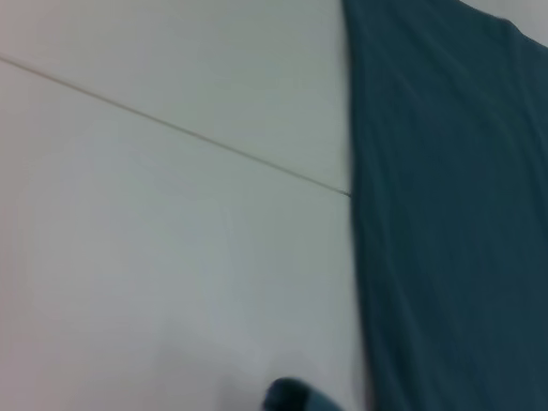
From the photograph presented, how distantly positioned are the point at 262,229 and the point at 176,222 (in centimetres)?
4.7

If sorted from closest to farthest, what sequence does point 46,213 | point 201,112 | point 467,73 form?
point 46,213
point 201,112
point 467,73

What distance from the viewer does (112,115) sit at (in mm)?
319

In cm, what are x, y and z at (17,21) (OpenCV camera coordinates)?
(-12.8, -9.2, 32.3)

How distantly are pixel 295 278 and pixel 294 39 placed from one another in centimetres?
19.4

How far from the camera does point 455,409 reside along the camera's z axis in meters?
0.305

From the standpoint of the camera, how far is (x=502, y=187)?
454 millimetres

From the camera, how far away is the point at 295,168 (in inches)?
14.30

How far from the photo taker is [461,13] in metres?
0.584

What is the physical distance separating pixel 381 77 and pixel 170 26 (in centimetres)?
15.8

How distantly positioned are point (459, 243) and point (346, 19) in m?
0.198

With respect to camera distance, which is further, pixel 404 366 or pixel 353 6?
pixel 353 6

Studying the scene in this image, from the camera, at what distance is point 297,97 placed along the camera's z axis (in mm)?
403

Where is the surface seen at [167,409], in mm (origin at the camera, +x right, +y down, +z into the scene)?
(-40, 77, 247)

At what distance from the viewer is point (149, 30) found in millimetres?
370

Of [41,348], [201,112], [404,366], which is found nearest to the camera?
[41,348]

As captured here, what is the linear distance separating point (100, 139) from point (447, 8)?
386 millimetres

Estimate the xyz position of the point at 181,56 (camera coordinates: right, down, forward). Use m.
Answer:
(-0.053, -0.086, 0.371)

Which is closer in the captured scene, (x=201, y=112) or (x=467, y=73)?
(x=201, y=112)

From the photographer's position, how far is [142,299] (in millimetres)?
268

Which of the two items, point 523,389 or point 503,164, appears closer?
point 523,389

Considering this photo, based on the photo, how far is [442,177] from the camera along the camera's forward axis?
0.426 metres

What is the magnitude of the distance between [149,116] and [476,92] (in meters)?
0.293
